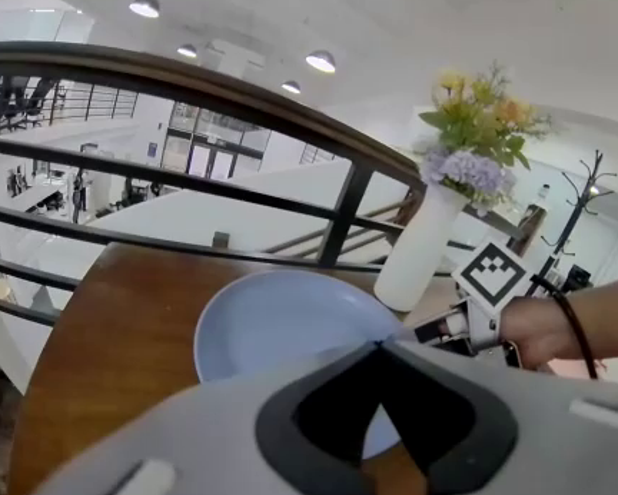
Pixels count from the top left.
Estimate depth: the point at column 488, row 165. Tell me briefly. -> Looks like 0.6 ft.
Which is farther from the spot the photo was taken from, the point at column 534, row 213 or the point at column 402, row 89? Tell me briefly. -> The point at column 402, row 89 is deeper.
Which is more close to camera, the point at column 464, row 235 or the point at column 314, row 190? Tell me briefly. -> Should be the point at column 314, row 190.
